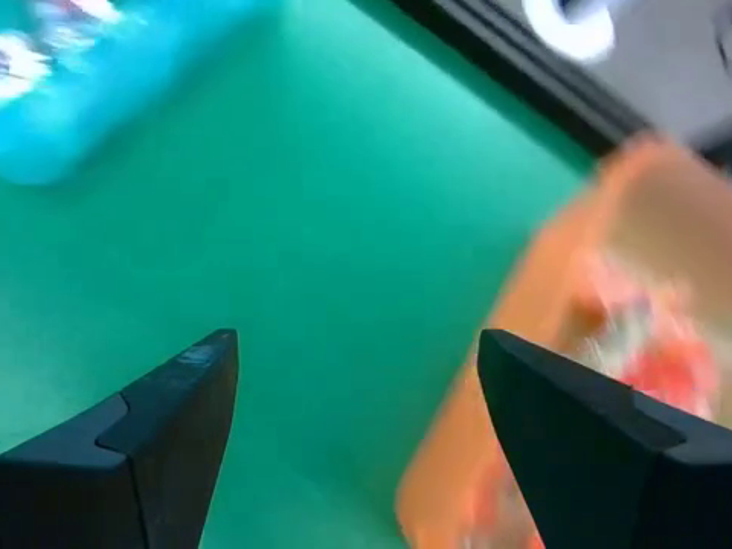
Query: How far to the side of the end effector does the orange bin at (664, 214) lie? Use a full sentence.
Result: Relative to the jaws, the side-to-side position of the orange bin at (664, 214) is 5.5 in right.
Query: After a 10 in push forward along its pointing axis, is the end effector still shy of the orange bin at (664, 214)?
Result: no
